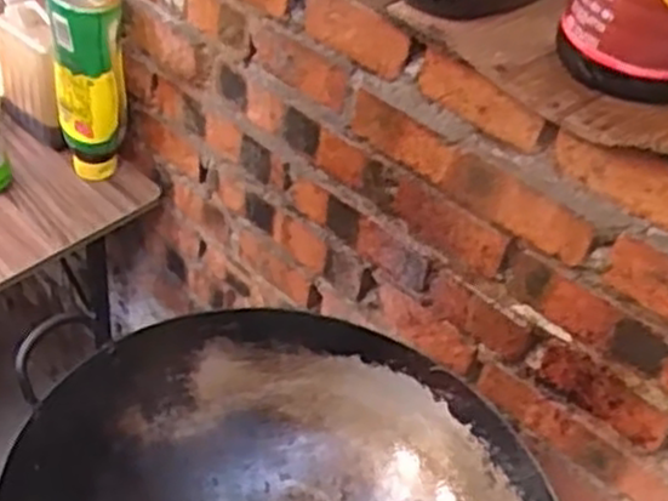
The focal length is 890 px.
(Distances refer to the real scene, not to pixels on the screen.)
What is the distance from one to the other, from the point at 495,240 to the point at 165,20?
0.44 m

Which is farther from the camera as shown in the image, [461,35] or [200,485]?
[200,485]

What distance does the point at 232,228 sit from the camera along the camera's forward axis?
104.4 cm

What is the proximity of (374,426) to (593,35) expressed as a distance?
385 millimetres

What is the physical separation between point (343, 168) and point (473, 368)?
225 millimetres

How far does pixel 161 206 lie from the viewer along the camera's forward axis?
113.6cm

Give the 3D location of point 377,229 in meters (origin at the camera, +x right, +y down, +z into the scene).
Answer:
(0.040, -0.019, 0.867)

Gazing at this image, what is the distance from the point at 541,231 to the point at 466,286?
0.11m

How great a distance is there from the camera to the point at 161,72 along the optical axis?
998mm

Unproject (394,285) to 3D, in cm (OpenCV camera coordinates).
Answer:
(5.7, 3.5, 88.9)

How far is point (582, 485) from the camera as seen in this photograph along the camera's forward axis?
2.718 ft

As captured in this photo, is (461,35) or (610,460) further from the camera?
(610,460)

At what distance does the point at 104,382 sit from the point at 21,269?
0.26 metres

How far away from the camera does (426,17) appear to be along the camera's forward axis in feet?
2.37

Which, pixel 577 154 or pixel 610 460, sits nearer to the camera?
pixel 577 154

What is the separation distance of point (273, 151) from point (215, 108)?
9.4cm

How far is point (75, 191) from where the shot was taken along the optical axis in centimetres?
108.7

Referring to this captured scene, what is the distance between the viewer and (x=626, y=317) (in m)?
0.72

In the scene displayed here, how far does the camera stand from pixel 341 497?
82.1 cm

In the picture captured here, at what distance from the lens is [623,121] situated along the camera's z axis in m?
0.65

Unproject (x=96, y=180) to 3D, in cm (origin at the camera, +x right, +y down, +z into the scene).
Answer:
(-30.0, -8.9, 109.8)
